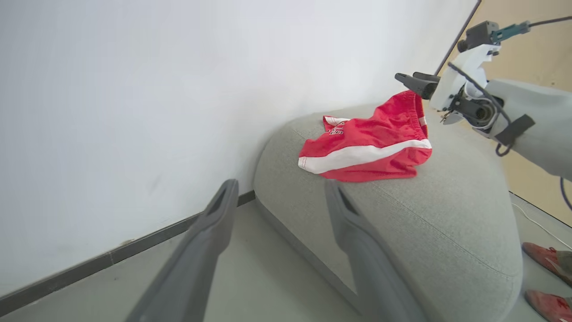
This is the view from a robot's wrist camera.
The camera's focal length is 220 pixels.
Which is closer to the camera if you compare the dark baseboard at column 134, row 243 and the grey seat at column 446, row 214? grey seat
